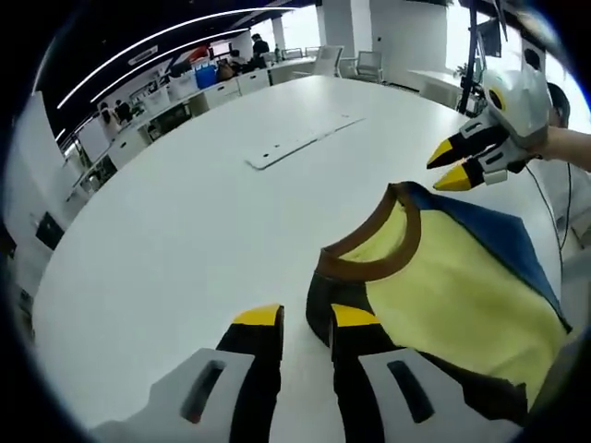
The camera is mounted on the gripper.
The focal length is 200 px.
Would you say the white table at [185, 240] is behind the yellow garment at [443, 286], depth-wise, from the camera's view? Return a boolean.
true
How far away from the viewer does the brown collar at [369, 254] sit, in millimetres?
Roughly 184 mm from the viewpoint.
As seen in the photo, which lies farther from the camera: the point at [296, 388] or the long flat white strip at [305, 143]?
The long flat white strip at [305, 143] is farther.
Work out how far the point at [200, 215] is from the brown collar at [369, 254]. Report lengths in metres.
It's about 0.23 m.
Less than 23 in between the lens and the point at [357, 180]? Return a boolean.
true
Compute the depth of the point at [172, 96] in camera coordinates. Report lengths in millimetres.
1357 mm.
